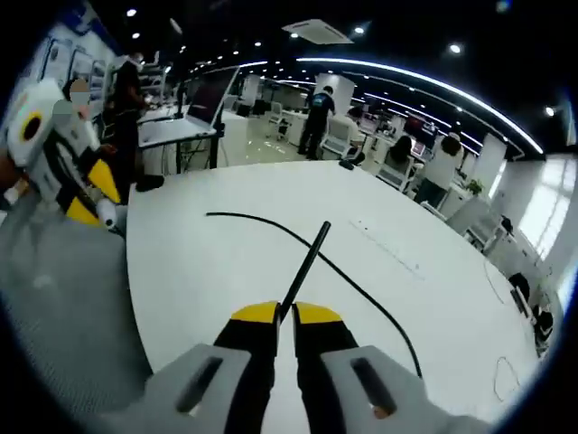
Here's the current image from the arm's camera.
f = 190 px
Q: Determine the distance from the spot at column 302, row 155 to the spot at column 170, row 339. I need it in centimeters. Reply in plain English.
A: The Euclidean distance from the spot at column 302, row 155 to the spot at column 170, row 339 measures 420.8 cm.
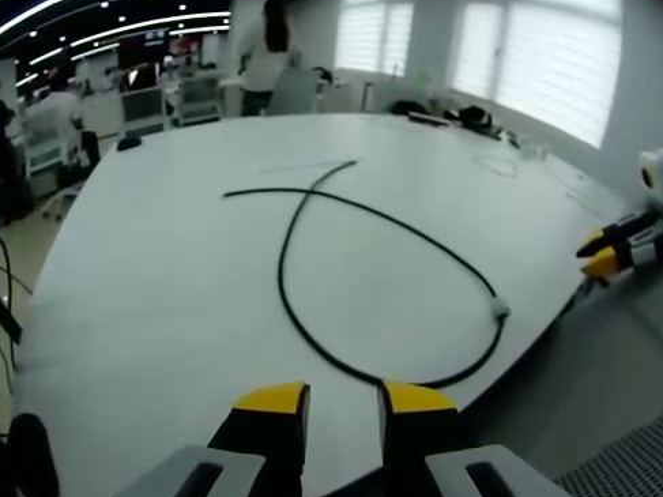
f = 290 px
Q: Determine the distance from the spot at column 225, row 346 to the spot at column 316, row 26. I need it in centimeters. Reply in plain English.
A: The Euclidean distance from the spot at column 225, row 346 to the spot at column 316, row 26 measures 557.1 cm.
